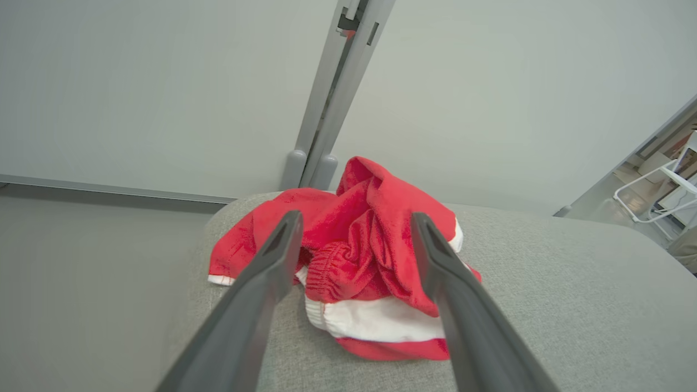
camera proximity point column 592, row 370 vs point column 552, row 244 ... point column 592, row 370
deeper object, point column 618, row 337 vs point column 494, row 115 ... point column 494, row 115
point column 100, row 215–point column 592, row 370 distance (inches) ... 31.2
